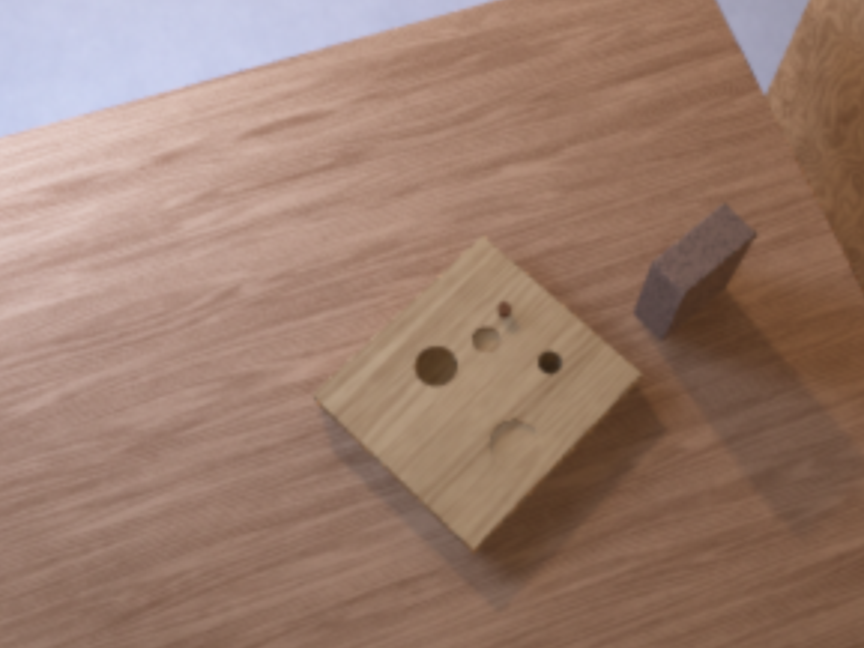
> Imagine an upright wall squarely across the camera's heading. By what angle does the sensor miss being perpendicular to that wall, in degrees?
23°
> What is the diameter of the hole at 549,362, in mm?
19 mm
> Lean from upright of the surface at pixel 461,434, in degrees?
90°
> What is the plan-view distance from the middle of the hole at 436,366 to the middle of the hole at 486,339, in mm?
44 mm
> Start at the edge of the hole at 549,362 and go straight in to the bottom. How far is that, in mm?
21 mm
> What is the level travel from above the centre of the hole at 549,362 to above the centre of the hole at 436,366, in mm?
87 mm
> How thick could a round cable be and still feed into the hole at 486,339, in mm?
22 mm
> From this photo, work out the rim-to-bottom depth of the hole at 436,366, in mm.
18 mm
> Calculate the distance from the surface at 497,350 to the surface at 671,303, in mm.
135 mm
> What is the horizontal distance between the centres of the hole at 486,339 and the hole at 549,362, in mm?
52 mm
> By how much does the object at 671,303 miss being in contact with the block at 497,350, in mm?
39 mm
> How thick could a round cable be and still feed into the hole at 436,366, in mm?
33 mm
